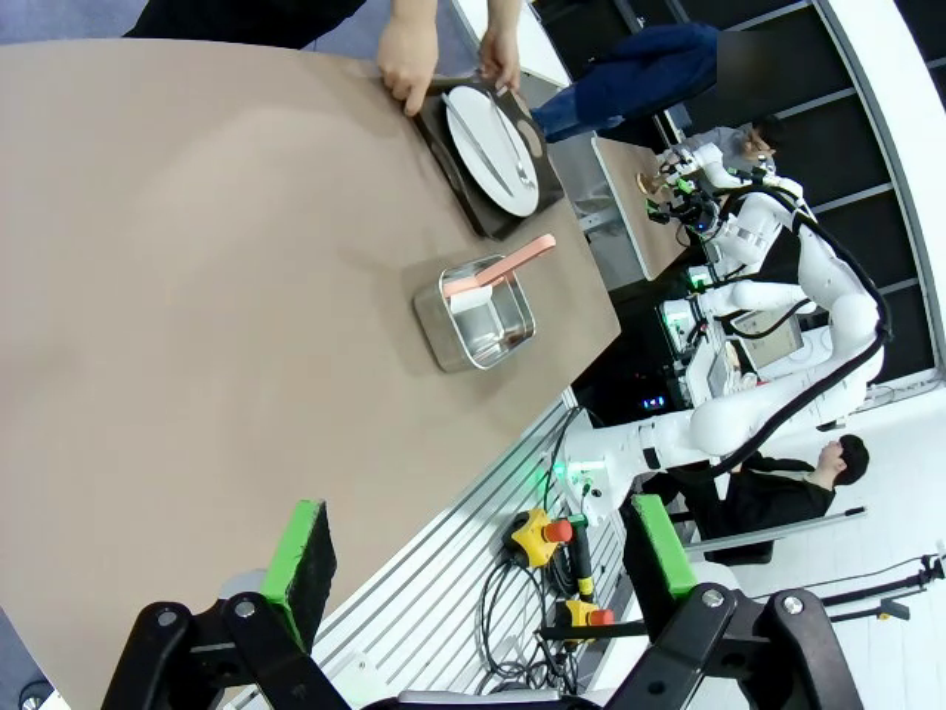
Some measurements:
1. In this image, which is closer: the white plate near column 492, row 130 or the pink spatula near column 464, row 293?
The pink spatula
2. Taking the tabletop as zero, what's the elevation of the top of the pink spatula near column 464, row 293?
16 centimetres
